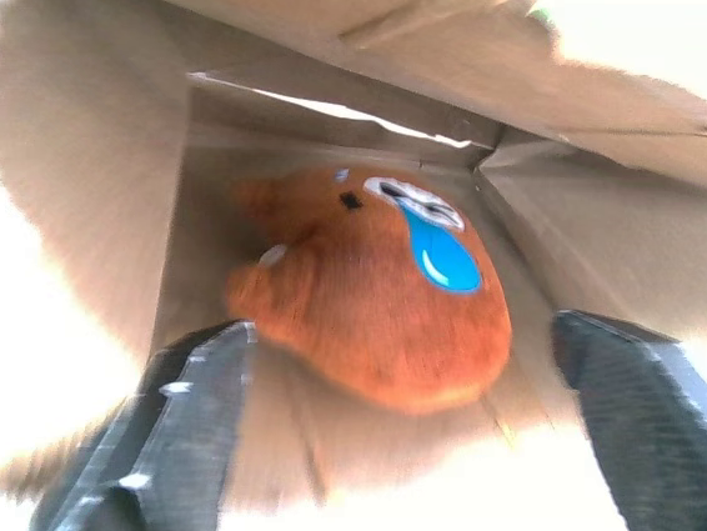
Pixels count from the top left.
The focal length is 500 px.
Check which of point [499, 306] and point [445, 334] is farther from the camera. Tell me briefly. -> Point [499, 306].
please estimate depth for the brown toy near [377, 297]
(Unit: cm) Tell me briefly. -> Its depth is about 16.5 cm.
Point [412, 300] or point [641, 369]: which one is farther away from the camera? Tell me briefly. -> Looks like point [412, 300].
Give me the range from the camera to point [431, 387]. (Unit: cm) Tell me briefly. -> Somewhere near 16.6 cm.
